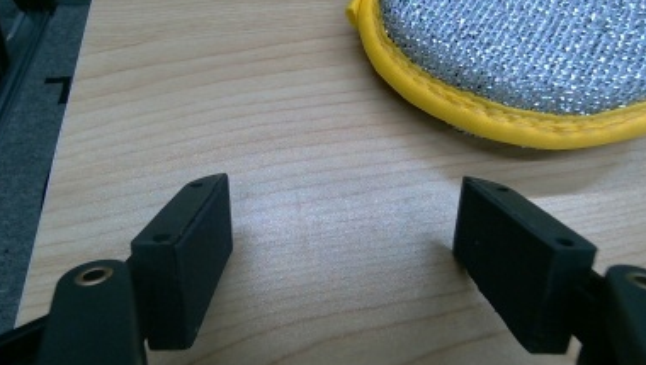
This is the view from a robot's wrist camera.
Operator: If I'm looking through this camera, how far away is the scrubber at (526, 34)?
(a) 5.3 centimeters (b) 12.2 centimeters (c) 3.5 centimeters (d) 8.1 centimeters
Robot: b
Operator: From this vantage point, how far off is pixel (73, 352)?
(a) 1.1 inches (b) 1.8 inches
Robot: b
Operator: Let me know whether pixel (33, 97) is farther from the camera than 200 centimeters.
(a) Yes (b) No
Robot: b
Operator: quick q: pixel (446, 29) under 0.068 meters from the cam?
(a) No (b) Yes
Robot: a
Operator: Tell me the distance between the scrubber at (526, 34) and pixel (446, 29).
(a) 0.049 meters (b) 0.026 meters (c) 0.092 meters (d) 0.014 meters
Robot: b
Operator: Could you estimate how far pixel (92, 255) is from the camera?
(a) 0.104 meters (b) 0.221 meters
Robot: a
